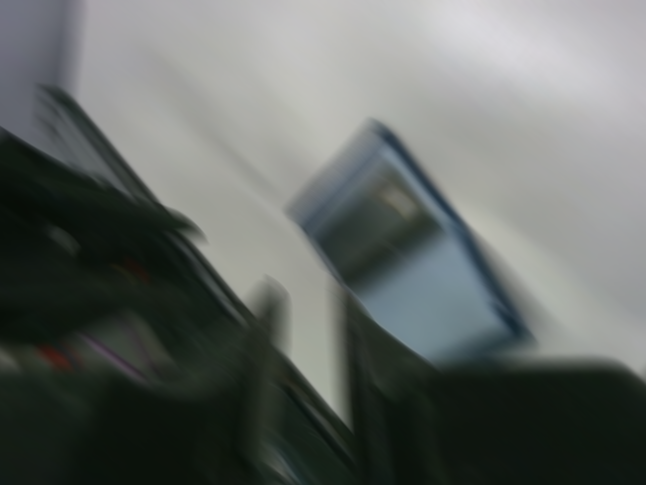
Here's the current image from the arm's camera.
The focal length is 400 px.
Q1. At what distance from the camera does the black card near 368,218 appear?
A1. About 10.6 inches

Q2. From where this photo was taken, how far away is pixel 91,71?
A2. About 19.4 inches

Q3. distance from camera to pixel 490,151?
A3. About 8.8 inches

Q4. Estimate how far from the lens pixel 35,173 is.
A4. About 7.1 inches

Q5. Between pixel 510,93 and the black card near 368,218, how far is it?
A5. About 4.4 inches

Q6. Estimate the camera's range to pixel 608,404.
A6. About 1.3 inches

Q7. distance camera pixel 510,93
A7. About 8.3 inches

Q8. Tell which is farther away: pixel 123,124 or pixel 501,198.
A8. Pixel 123,124

